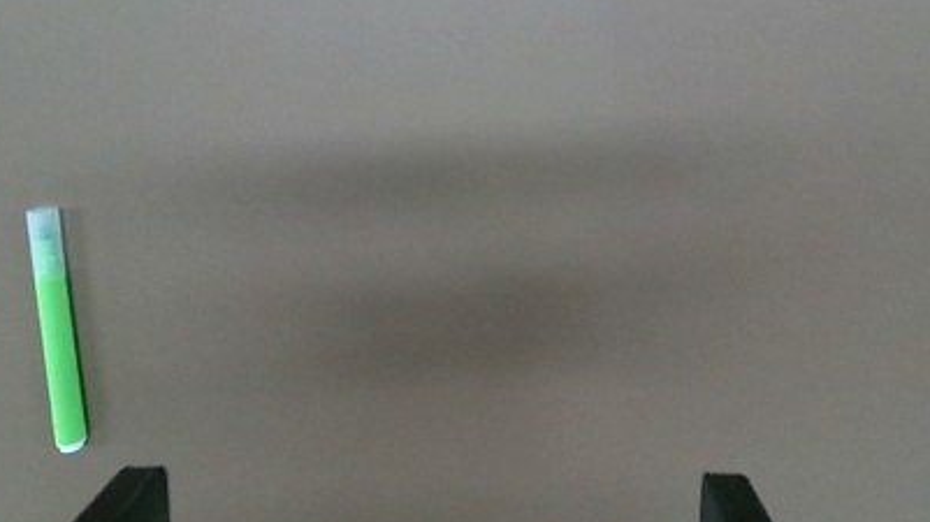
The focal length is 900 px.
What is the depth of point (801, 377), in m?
0.48
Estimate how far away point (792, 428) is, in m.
0.49
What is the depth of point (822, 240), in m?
0.47
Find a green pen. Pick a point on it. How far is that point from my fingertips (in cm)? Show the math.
Where the fingertips would meet: at (437, 491), depth ~ 16.4 cm
Green pen: at (47, 233), depth ~ 46.2 cm
Ahead = object depth - fingertip depth = 46.2 - 16.4 = 29.8 cm
Right of the fingertips ~ -22.0 cm
Down from the fingertips ~ -2.0 cm
Total distance = sqrt(ahead**2 + right**2 + down**2) = sqrt(29.8**2 + (-22.0)**2 + (-2.0)**2) = 37.1 cm
